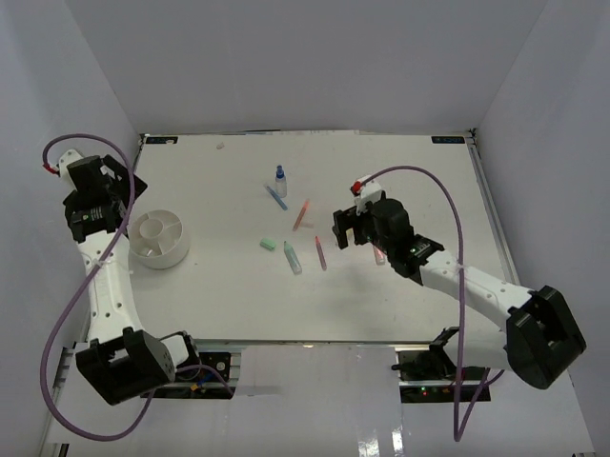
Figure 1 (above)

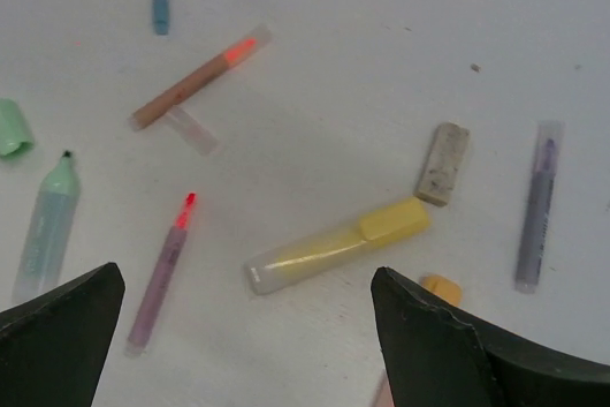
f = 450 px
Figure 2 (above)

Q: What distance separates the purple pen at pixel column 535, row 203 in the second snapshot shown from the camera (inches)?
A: 11.4 in
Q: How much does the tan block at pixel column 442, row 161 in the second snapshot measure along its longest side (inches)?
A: 2.2 in
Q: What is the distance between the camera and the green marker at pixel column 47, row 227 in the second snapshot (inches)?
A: 11.2 in
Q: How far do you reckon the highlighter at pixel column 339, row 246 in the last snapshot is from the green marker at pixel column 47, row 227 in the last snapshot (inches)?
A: 7.3 in
